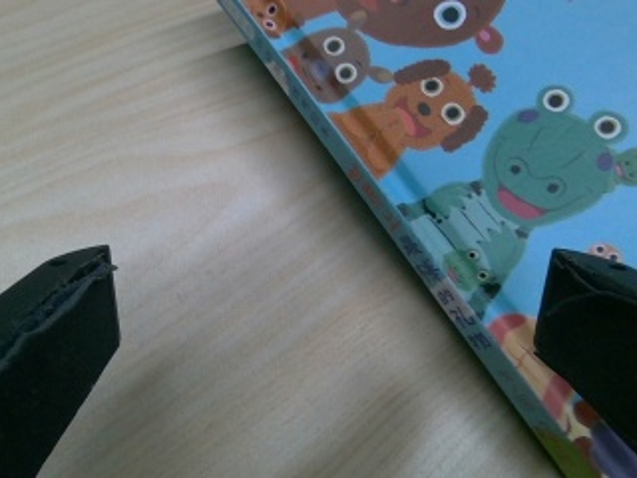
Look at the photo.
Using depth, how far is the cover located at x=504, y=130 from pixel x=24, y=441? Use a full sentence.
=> A straight line from the cover located at x=504, y=130 to pixel x=24, y=441 would be 121 mm long.
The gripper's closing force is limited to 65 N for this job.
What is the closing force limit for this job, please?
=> 65 N
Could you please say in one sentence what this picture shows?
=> It shows a colourful item, apparently a children's book or flat box decorated with cartoon animals, lying on a light wood-grain surface between two dark gripper fingers.
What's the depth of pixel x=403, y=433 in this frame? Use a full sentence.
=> In this image, the depth of pixel x=403, y=433 is roughly 117 mm.
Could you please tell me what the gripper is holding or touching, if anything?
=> The gripper doesn't appear to be holding anything, though its right finger overlaps the illustrated item in view and it's unclear whether they touch.
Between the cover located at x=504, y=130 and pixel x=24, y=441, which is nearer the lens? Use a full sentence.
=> Pixel x=24, y=441 and the cover located at x=504, y=130 differ in depth, and the closer of them is pixel x=24, y=441.
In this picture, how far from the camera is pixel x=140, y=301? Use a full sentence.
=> Seen from the camera, pixel x=140, y=301 lies at a depth of 117 mm.
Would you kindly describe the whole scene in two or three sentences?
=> A light wood-grain surface fills much of the view, with a dark gripper finger at the left edge and another at the right. On the right lies a blue, book-like item illustrated with cartoon animals, including a brown dog-like one and a green one with big round eyes. Some lettering runs along its narrow side.
